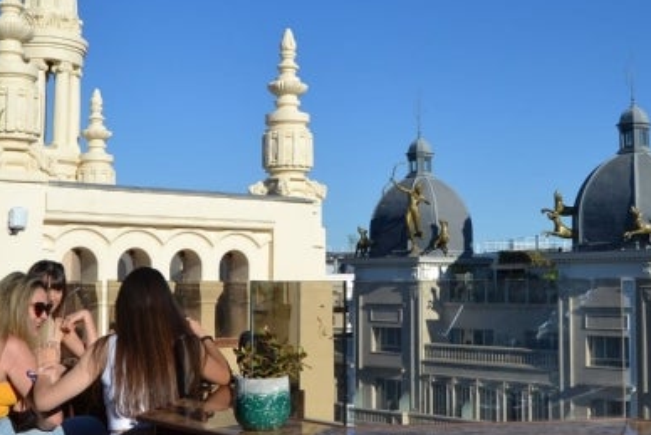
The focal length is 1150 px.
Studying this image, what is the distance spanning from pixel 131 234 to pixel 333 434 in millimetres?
15756

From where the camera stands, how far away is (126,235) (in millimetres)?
20000

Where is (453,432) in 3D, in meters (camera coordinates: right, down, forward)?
(0.53, 0.88, 4.75)

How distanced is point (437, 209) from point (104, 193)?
2151 cm

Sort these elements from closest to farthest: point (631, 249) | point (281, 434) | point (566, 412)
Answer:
point (281, 434), point (566, 412), point (631, 249)

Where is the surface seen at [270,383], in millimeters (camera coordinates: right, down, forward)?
(-220, 671, 4673)

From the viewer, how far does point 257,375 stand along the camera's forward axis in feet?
15.9

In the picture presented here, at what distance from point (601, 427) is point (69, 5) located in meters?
20.6

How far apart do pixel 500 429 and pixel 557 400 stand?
12105 mm

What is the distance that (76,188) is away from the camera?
19.0m

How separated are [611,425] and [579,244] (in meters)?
26.3

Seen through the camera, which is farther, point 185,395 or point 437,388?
point 437,388

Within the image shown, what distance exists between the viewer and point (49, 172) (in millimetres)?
19686

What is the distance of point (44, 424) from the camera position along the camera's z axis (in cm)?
573

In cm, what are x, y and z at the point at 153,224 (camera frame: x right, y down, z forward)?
(-302, 11, 2029)

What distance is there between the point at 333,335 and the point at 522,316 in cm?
913

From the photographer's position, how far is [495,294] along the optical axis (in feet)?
65.0

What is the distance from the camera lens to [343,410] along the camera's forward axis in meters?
8.93

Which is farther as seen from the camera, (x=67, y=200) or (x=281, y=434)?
(x=67, y=200)

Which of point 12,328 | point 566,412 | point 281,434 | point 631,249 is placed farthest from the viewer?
point 631,249

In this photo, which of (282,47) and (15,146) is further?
(282,47)

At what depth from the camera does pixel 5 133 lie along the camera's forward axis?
17.3m

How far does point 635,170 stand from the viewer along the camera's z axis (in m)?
31.4
